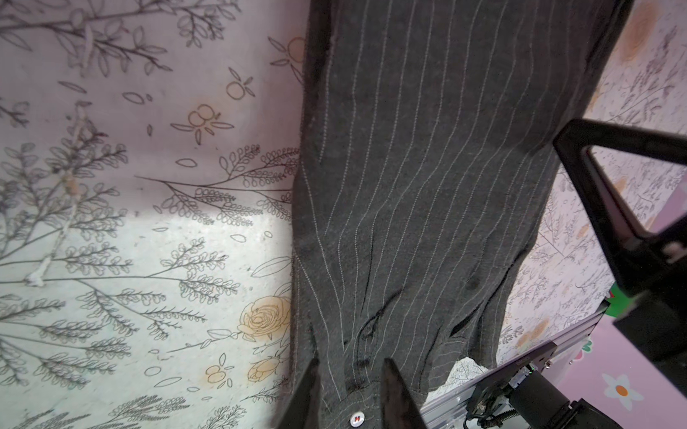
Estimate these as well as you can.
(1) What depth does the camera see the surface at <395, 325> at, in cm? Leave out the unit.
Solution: 19.4
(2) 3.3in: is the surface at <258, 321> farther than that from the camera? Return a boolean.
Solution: True
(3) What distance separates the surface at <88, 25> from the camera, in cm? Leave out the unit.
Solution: 8.0
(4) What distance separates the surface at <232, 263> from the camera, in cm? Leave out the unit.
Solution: 13.1
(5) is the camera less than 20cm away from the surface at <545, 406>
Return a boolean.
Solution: False
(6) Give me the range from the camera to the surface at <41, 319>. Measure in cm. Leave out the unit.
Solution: 10.6
